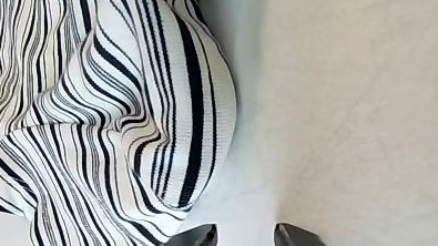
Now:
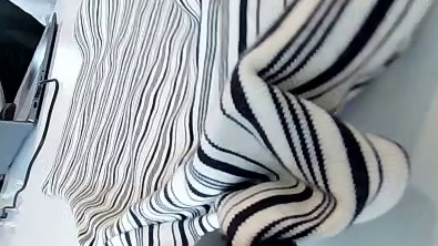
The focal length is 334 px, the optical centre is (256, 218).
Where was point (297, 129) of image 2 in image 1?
moved
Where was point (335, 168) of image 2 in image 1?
moved
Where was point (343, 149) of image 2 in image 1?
moved
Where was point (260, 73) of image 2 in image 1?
moved
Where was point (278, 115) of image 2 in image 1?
moved
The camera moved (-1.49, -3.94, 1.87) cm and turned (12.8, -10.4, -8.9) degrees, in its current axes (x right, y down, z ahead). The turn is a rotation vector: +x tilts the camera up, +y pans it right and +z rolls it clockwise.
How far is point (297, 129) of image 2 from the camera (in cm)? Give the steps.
Same point in image 1: it moved, so can't triangulate
Estimated depth ~ 7.5 cm
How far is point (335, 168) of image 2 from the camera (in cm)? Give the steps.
Same point in image 1: it moved, so can't triangulate
Estimated depth ~ 7.6 cm
